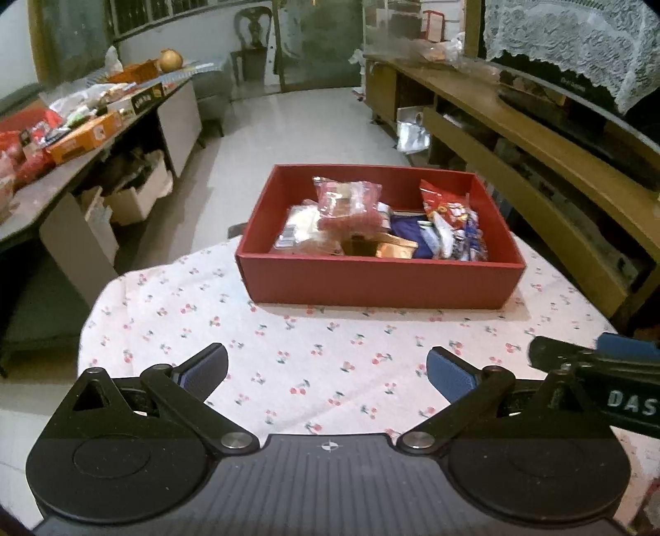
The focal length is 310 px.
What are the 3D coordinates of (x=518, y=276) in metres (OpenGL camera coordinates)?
(0.186, 0.002, -0.265)

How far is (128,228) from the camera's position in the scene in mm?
685

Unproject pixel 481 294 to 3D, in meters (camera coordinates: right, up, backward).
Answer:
(0.153, -0.016, -0.287)

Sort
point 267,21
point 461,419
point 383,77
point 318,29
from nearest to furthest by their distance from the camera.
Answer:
point 461,419, point 383,77, point 318,29, point 267,21

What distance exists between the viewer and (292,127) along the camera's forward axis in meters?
1.477

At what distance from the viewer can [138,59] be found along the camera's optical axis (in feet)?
7.667

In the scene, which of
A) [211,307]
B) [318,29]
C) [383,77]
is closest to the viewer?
[211,307]

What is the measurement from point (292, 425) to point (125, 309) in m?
0.237

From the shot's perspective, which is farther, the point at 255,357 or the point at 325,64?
the point at 325,64

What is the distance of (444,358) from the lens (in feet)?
0.379

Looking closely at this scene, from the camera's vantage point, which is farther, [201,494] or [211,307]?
[211,307]

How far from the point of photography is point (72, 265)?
0.353 metres

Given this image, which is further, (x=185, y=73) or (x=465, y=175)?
(x=185, y=73)

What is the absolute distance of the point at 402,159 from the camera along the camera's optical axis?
1154mm

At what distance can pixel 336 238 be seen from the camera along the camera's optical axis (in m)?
0.280

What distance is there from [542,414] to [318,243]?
0.246 m

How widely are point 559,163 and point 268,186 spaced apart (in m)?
0.404

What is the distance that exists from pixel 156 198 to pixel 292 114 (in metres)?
1.198

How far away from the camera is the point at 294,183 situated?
0.408m

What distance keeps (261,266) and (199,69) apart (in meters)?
1.458

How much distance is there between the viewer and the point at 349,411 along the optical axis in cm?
24.1

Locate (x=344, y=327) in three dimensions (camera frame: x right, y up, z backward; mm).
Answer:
(13, -47, -299)

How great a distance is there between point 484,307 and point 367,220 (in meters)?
0.161
